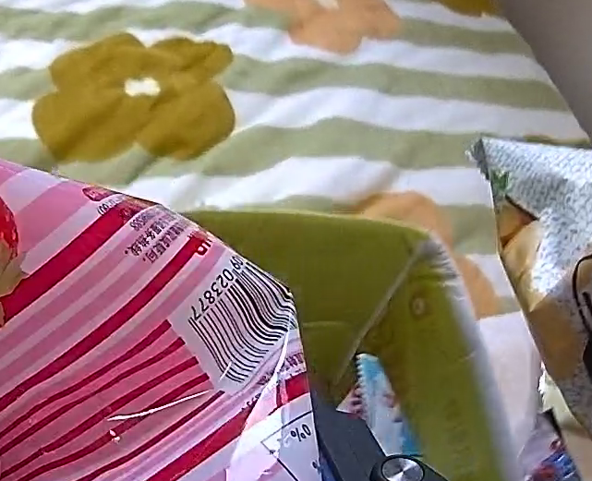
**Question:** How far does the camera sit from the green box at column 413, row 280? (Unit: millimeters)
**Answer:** ~301 millimeters

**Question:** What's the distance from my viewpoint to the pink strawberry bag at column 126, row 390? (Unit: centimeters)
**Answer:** ~8.9 centimeters

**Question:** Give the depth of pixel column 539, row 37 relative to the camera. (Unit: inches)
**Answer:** ~48.7 inches

